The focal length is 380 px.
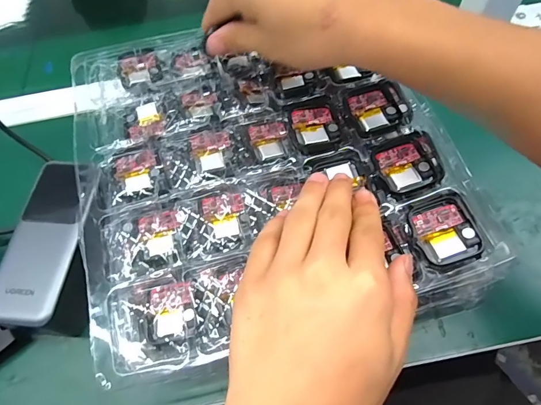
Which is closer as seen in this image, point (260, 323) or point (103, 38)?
point (260, 323)

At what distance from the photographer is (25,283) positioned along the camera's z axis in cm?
26.4

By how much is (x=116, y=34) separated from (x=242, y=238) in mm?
1068

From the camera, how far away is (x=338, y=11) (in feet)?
0.756

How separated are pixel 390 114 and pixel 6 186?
374 millimetres

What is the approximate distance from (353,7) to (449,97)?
3.13 inches

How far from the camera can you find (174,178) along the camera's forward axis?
28.3 centimetres

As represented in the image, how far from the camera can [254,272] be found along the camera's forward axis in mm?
215

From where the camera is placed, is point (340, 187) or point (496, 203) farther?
point (496, 203)

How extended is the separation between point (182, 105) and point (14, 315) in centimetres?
20.0

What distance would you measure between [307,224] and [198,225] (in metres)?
0.083

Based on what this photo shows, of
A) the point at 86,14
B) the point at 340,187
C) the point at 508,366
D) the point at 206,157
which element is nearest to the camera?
the point at 340,187

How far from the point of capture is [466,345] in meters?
0.272

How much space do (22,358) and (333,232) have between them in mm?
264

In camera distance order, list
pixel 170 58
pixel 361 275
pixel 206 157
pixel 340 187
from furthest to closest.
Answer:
pixel 170 58
pixel 206 157
pixel 340 187
pixel 361 275

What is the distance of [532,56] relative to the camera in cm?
19.0

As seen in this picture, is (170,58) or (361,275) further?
(170,58)

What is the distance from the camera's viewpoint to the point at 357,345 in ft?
0.574

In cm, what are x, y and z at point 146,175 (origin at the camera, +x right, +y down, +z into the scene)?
(-9.5, -2.1, 28.9)

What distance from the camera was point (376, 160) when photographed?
277 mm

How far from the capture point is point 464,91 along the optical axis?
21.2 cm

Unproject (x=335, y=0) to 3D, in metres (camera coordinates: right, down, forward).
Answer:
(0.040, -0.124, 0.231)

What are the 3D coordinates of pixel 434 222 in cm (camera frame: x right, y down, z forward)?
(10.9, 1.4, 25.0)
